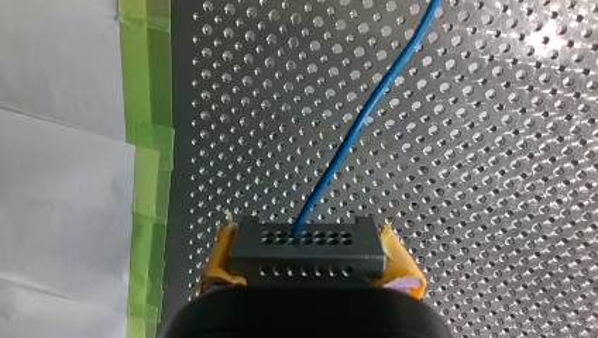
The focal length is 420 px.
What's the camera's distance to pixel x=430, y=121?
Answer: 39.4 cm.
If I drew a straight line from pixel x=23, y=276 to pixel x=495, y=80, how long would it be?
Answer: 60.9 cm.
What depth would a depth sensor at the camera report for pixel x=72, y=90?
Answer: 43.4 cm.
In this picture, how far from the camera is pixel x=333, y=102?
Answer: 39.9 cm.
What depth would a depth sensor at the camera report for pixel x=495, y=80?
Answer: 37.3 cm.
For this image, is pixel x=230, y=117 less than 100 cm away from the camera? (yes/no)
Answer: Yes.
